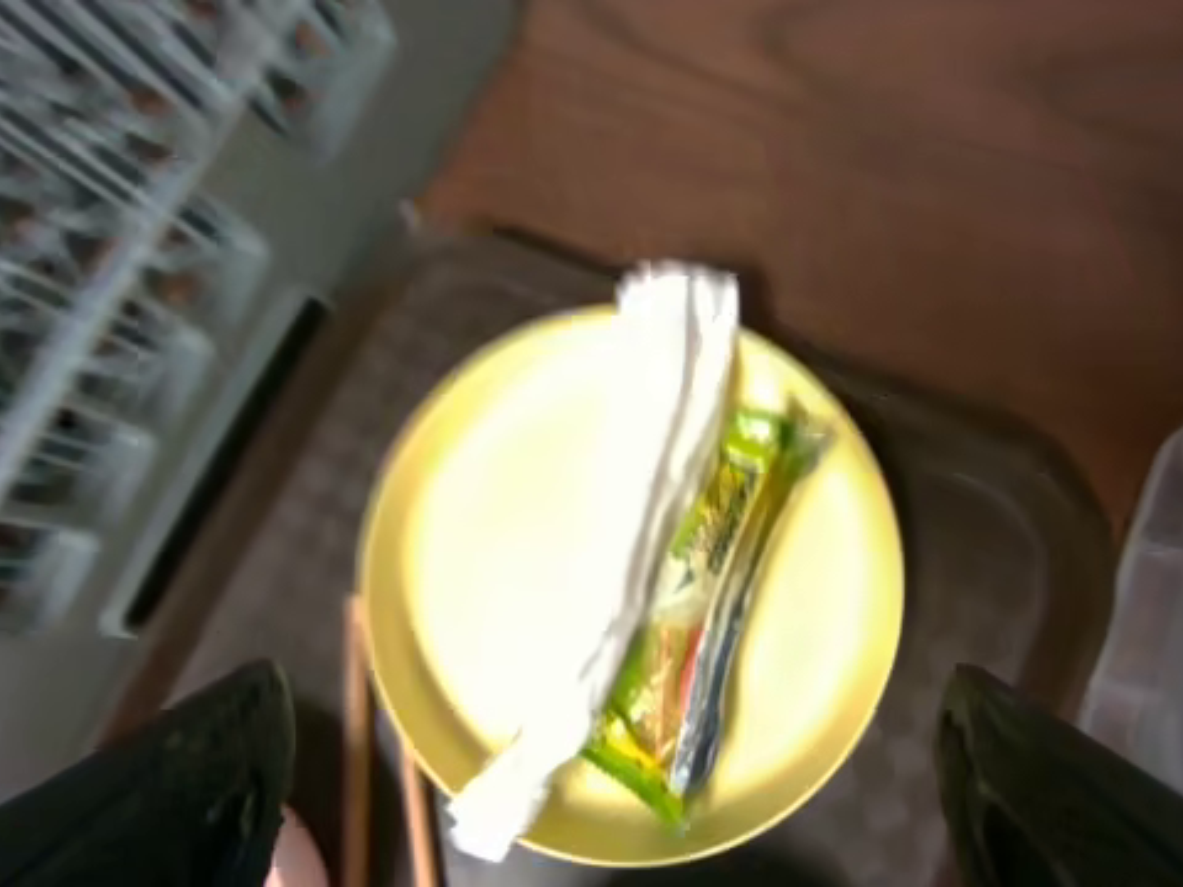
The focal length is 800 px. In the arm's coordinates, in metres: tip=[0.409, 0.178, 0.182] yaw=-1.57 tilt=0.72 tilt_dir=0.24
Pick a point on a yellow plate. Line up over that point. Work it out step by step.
Yellow plate: pixel (491, 567)
Going straight down, the gripper lands at: (714, 688)
Offset right in the picture ≈ -0.082 m
Offset up in the picture ≈ 0.041 m
Picture right, in the arm's axes = (cos(yaw), sin(yaw)) = (cos(-1.57), sin(-1.57)) = (0.001, -1.000)
Picture up, in the arm's axes = (-sin(yaw), cos(yaw)) = (1.000, 0.001)
Move = offset right × picture right + offset up × picture up = -0.082 × (0.001, -1.000) + 0.041 × (1.000, 0.001) = (0.041, 0.082) m
Goal = tip + move = (0.409, 0.178) + (0.041, 0.082) = (0.450, 0.260) m
Length of the move = √(0.041² + 0.082²) = 0.092 m
Already lined up (within 0.02 m)? 0.092 ≥ 0.02, so no
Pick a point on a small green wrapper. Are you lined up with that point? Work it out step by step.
Small green wrapper: pixel (708, 604)
Going straight down, the gripper lands at: (714, 688)
Offset right in the picture ≈ -0.002 m
Offset up in the picture ≈ 0.027 m
Picture right, in the arm's axes = (cos(yaw), sin(yaw)) = (cos(-1.57), sin(-1.57)) = (0.001, -1.000)
Picture up, in the arm's axes = (-sin(yaw), cos(yaw)) = (1.000, 0.001)
Move = offset right × picture right + offset up × picture up = -0.002 × (0.001, -1.000) + 0.027 × (1.000, 0.001) = (0.027, 0.002) m
Goal = tip + move = (0.409, 0.178) + (0.027, 0.002) = (0.436, 0.180) m
Length of the move = √(0.027² + 0.002²) = 0.027 m
Lined up (within 0.02 m)? 0.027 ≥ 0.02, so no
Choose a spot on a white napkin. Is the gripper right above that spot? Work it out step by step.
White napkin: pixel (649, 496)
Going straight down, the gripper lands at: (714, 688)
Offset right in the picture ≈ -0.018 m
Offset up in the picture ≈ 0.060 m
Picture right, in the arm's axes = (cos(yaw), sin(yaw)) = (cos(-1.57), sin(-1.57)) = (0.001, -1.000)
Picture up, in the arm's axes = (-sin(yaw), cos(yaw)) = (1.000, 0.001)
Move = offset right × picture right + offset up × picture up = -0.018 × (0.001, -1.000) + 0.060 × (1.000, 0.001) = (0.060, 0.018) m
Goal = tip + move = (0.409, 0.178) + (0.060, 0.018) = (0.469, 0.196) m
Length of the move = √(0.060² + 0.018²) = 0.063 m
Lined up (within 0.02 m)? 0.063 ≥ 0.02, so no
